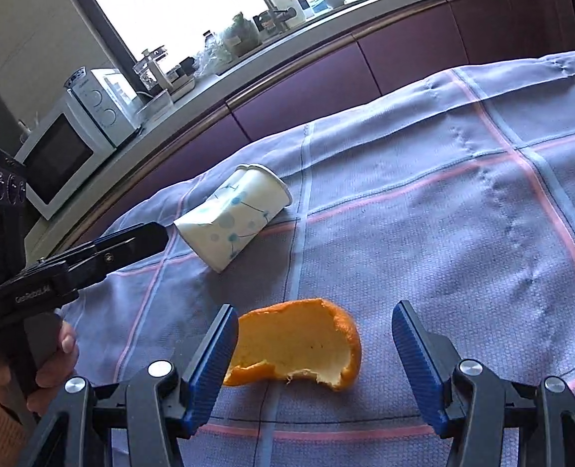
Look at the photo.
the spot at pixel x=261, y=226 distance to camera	0.229 metres.
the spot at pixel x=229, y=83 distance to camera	0.609 metres.
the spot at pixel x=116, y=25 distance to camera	0.950 metres.
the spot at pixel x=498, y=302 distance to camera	0.113 metres.
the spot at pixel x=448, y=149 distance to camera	0.199 metres.
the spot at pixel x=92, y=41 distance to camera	0.862 metres.
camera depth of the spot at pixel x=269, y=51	0.593 metres.
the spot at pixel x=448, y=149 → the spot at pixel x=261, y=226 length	0.152 metres.
